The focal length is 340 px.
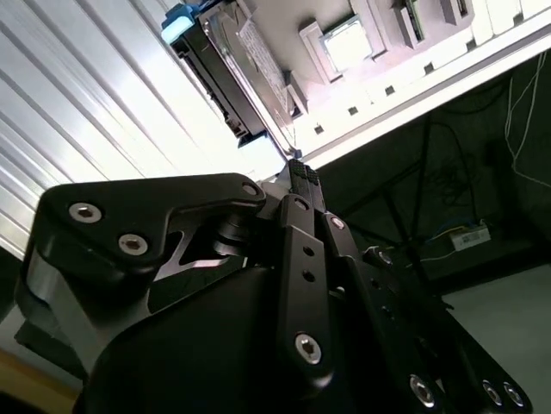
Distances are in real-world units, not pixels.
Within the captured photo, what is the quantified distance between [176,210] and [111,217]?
0.057ft

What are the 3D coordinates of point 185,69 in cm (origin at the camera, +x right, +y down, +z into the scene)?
(-8.7, -13.3, 33.1)

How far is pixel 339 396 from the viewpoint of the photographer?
0.214 feet

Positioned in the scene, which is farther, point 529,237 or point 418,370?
point 529,237

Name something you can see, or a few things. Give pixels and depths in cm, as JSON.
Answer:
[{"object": "disk", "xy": [226, 77], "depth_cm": 18.3}]

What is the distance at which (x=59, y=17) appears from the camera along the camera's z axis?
1.005 feet

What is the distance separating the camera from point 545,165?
1321 mm

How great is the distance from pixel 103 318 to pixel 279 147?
0.15 m

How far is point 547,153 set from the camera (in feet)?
4.24

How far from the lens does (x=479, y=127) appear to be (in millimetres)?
1230

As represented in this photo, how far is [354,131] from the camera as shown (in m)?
0.36

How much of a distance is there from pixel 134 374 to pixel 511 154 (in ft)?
5.14

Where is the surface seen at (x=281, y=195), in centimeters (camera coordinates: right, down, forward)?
(0.3, -0.4, 13.6)

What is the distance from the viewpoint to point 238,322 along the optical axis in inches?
2.85

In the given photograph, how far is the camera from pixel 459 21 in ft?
0.90

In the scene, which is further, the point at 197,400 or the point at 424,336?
the point at 424,336

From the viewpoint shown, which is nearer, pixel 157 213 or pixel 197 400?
pixel 197 400

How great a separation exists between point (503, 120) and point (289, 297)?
1.45m
